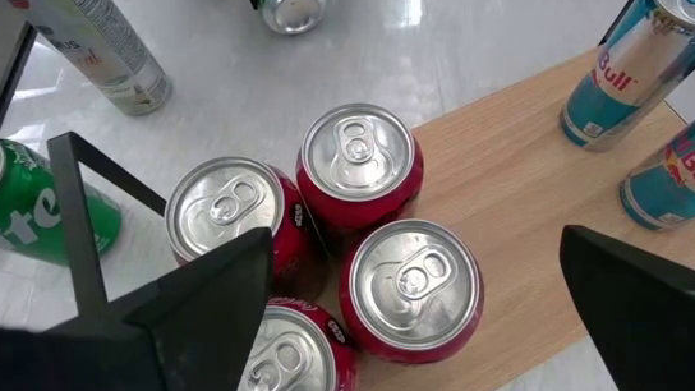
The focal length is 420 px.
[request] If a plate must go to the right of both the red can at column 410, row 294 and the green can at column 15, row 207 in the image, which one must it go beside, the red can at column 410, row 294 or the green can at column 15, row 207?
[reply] the red can
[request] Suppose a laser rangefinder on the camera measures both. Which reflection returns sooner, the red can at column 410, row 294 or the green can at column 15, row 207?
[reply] the red can
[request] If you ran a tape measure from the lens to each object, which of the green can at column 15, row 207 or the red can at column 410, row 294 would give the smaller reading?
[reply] the red can
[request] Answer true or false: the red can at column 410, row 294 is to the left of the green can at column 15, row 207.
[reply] false
